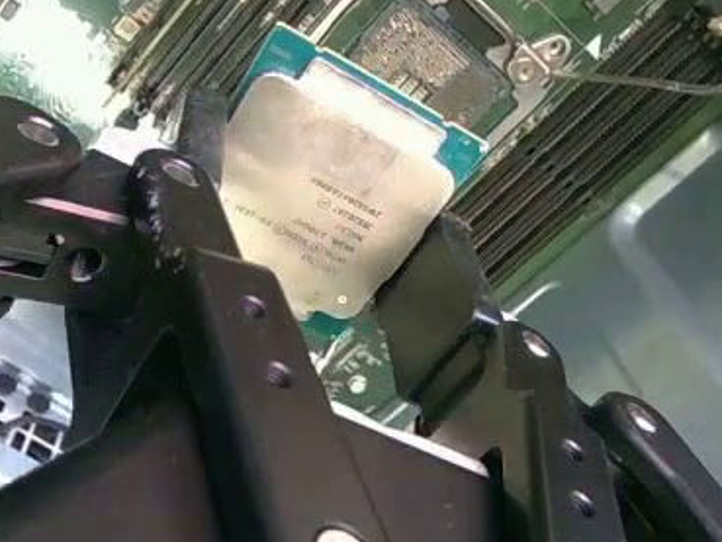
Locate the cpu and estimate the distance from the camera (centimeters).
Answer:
[347, 184], 14.0 centimeters

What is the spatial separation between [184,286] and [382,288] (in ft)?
0.244

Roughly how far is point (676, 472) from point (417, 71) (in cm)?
17.8

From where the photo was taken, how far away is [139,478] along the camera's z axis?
0.222 feet

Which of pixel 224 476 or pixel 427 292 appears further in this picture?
pixel 427 292

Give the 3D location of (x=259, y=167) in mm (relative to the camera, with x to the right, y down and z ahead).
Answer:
(-18, -19, 136)

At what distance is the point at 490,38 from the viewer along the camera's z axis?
25.9 centimetres

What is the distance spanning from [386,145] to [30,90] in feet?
0.553

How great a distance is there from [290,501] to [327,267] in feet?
0.285

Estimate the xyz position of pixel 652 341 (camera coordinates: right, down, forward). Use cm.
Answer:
(9.0, 2.2, 25.7)

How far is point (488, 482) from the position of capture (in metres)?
0.095

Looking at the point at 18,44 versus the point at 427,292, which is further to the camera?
the point at 18,44

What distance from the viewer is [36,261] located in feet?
0.323

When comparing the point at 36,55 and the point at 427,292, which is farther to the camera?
the point at 36,55

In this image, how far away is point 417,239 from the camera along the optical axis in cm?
14.8

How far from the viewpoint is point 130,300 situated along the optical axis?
10.5cm

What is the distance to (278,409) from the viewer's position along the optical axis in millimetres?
73

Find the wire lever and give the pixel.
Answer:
[654, 83]

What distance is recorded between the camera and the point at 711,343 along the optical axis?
24.0 cm
